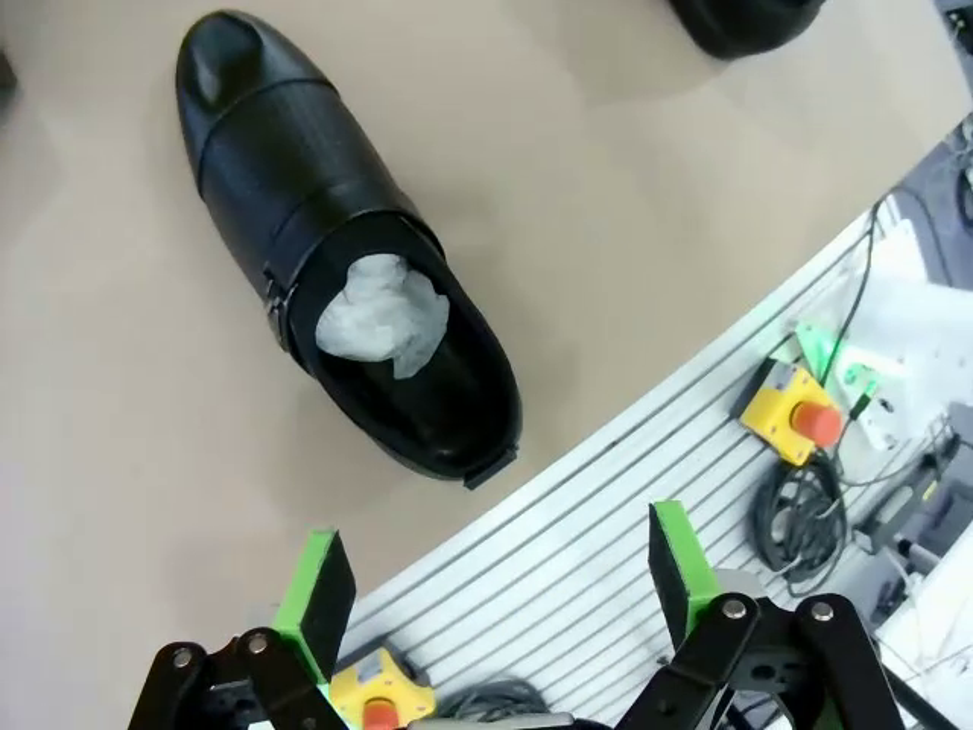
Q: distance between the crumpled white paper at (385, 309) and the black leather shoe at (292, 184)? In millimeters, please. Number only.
66
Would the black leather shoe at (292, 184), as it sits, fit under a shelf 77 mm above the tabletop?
No.
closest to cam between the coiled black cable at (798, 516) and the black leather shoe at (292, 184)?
black leather shoe
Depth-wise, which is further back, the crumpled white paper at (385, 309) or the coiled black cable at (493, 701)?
coiled black cable
